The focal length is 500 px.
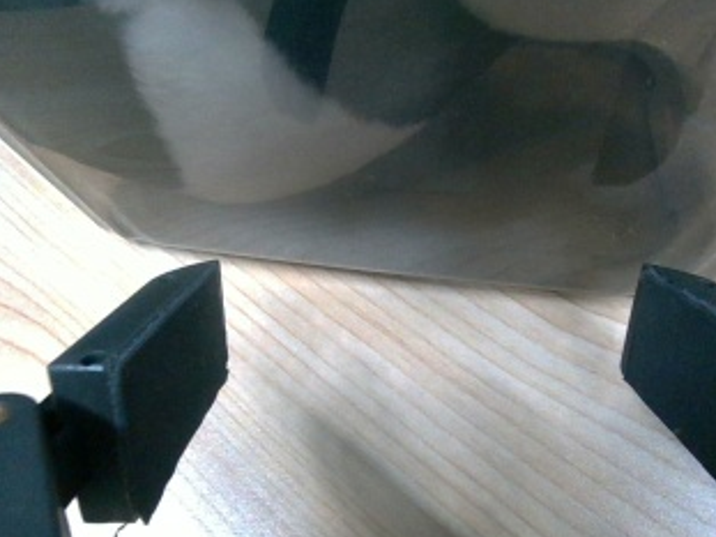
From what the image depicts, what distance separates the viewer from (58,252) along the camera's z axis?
0.550 ft

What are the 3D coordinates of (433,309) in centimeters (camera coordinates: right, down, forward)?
(2.1, 1.2, 13.9)

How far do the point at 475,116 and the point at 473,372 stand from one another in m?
0.077

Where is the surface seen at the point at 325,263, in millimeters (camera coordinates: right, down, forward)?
(-9, -1, 140)

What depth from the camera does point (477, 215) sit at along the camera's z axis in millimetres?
89

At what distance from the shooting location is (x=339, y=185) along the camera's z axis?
0.089 meters

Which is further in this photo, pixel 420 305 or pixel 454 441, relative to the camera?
pixel 420 305

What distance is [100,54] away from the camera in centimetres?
7.3

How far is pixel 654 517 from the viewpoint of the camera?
0.345ft

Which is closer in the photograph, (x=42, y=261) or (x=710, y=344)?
(x=710, y=344)

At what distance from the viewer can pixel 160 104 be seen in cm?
8.0

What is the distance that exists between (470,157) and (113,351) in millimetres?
56

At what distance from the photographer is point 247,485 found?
0.391 feet

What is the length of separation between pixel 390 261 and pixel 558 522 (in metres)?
0.068

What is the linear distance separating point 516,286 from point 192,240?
0.089 metres

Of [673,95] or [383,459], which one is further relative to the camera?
[383,459]

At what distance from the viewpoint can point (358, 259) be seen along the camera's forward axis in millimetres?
130
